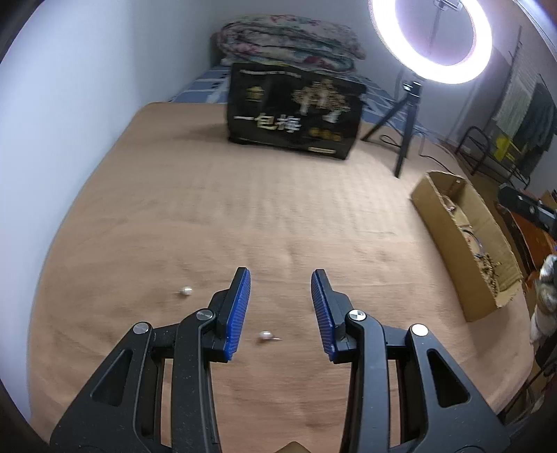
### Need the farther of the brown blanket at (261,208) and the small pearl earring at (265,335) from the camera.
the brown blanket

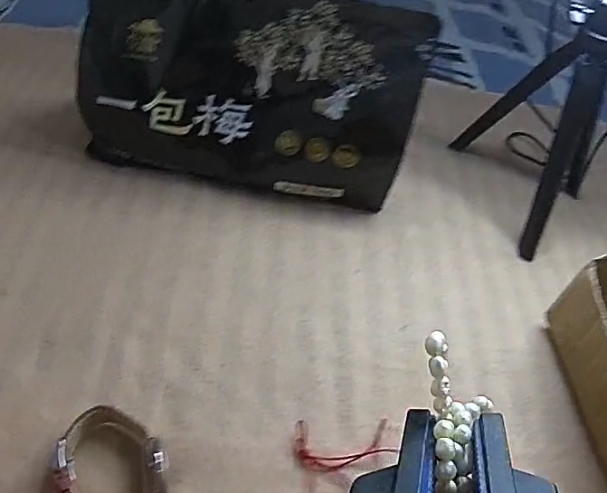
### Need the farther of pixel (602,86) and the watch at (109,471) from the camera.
pixel (602,86)

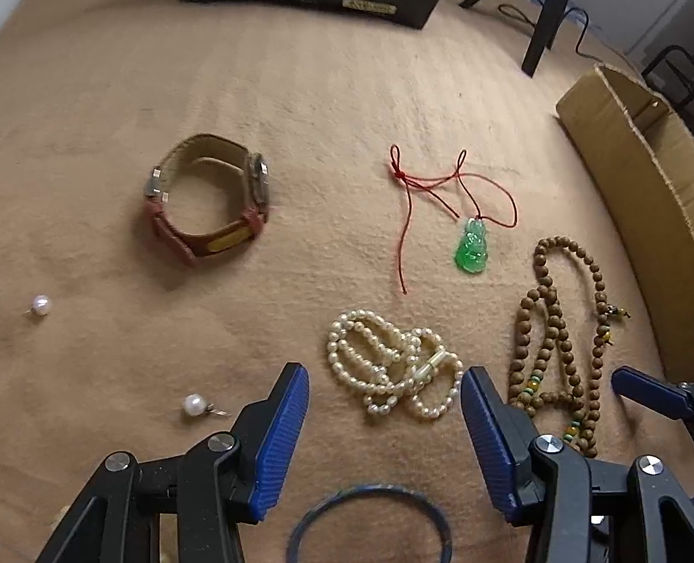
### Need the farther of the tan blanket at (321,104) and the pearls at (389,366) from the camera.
the tan blanket

